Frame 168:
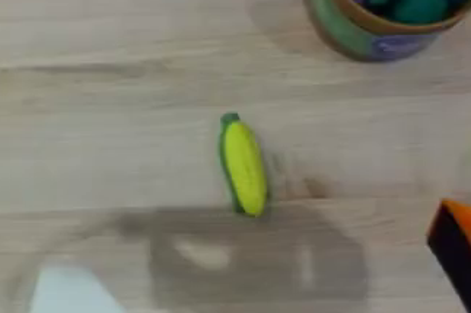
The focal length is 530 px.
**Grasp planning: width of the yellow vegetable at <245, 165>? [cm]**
approx. 3.7 centimeters

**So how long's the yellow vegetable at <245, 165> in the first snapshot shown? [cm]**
approx. 9.6 centimeters

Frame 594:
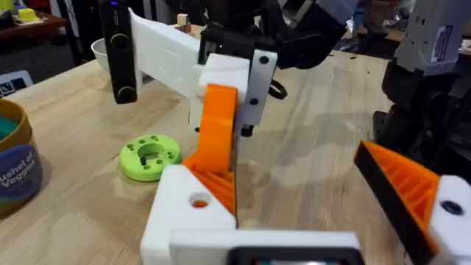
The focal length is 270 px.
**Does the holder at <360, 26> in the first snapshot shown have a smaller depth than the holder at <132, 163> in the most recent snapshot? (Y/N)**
N

